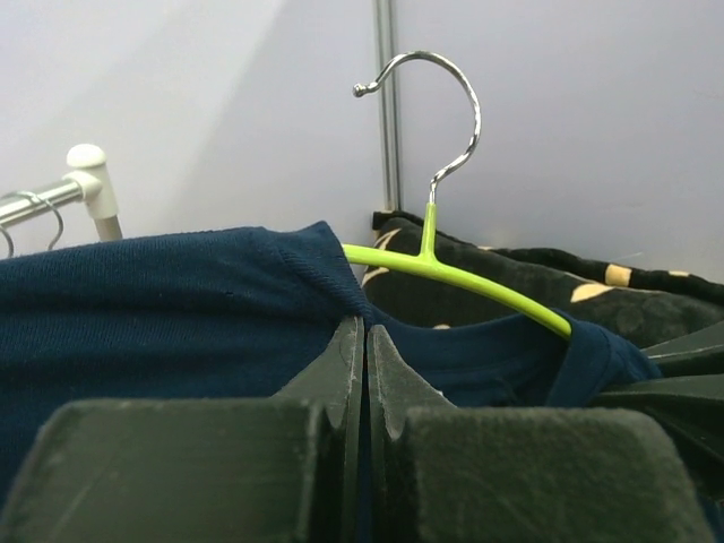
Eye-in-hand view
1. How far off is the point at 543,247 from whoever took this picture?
roughly 29.9 in
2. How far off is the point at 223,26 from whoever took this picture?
roughly 24.0 in
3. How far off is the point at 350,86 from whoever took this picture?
roughly 30.9 in
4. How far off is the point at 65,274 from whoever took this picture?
roughly 4.7 in
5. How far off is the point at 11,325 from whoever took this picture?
roughly 4.7 in
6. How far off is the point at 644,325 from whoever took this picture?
roughly 20.9 in
